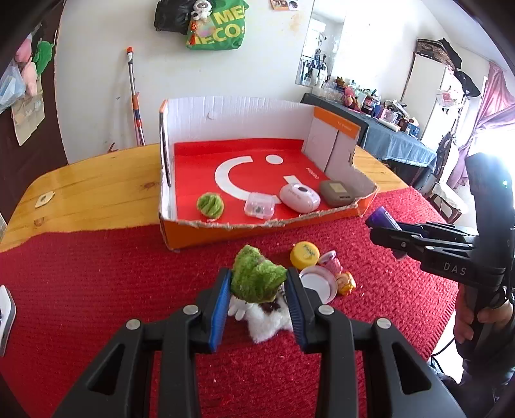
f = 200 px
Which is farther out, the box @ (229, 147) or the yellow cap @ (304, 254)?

the box

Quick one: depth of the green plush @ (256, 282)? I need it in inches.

4.1 in

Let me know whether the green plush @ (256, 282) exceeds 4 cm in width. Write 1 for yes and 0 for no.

0

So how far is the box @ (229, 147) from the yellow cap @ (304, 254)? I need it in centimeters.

24.1 cm

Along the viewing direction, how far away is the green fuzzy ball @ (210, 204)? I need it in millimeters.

201 mm

